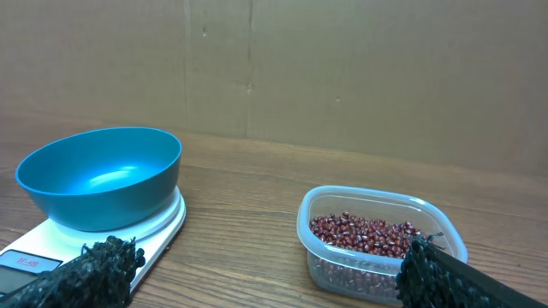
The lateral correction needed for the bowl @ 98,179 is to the left.
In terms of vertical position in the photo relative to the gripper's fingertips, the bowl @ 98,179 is further up.
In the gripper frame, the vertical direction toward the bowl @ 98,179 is down.
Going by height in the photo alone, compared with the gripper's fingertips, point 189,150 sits higher.
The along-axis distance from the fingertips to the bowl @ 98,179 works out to 25.2 cm.
